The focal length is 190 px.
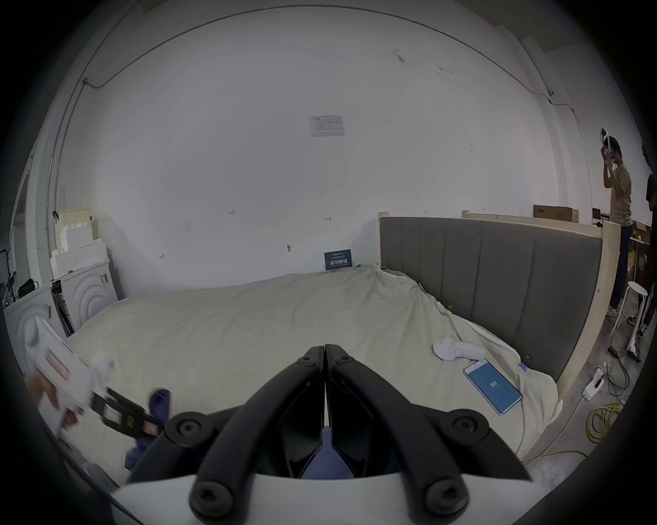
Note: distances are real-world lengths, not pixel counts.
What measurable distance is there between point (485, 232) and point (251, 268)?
1.224 metres

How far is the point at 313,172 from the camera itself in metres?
1.136

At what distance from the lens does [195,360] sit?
0.437m

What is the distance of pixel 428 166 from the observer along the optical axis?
122.8 cm

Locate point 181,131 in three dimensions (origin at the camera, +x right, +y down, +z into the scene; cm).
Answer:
(-104.7, -93.6, 90.4)

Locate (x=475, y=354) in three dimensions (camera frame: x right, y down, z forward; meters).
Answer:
(0.340, 0.211, 0.333)

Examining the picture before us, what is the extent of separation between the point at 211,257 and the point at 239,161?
651 millimetres

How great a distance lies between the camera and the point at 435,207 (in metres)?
1.304

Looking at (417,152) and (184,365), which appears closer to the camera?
(184,365)

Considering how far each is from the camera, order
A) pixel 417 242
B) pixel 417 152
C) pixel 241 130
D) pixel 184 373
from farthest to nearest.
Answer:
pixel 417 152
pixel 241 130
pixel 417 242
pixel 184 373

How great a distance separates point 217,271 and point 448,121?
7.171ft

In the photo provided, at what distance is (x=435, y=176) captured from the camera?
1.252m

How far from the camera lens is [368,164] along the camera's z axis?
117.1cm

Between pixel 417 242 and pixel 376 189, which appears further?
pixel 376 189

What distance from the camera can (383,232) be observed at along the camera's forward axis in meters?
1.128

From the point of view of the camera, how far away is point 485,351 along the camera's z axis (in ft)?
1.059

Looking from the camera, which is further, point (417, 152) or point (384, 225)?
point (417, 152)

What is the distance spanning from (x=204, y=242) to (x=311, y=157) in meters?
0.890

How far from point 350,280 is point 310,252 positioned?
0.390 m

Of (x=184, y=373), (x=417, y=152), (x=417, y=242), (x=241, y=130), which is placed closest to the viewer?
(x=184, y=373)

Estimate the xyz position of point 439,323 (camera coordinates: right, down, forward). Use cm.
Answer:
(32.4, 17.8, 49.2)

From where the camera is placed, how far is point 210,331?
1.959 ft

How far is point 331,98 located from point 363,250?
1100mm
